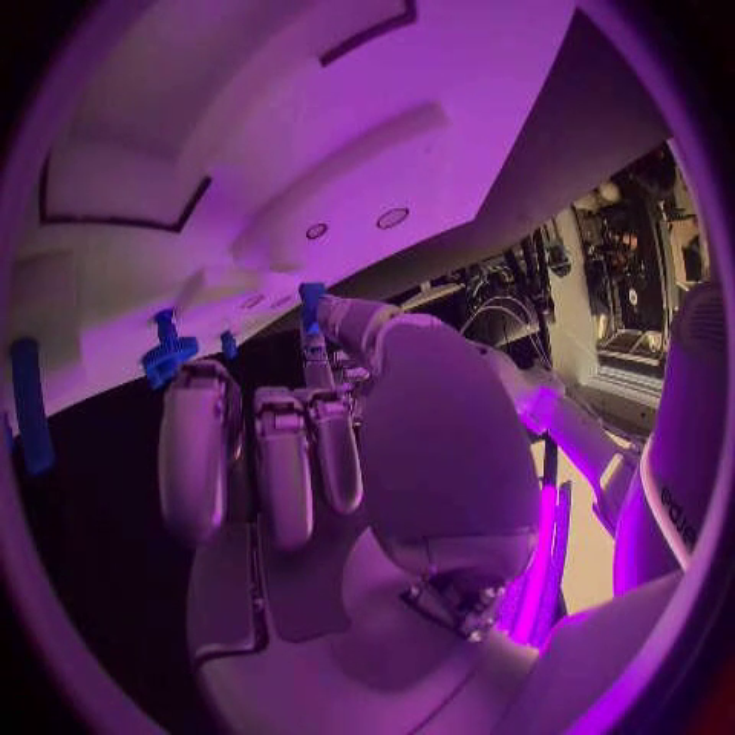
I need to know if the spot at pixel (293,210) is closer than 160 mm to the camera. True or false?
True.
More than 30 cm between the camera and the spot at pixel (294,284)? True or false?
False.
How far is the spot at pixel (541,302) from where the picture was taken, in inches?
17.3 in.
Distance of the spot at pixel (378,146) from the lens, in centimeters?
6.1 cm.
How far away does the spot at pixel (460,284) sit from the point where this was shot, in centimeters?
131.3 cm.
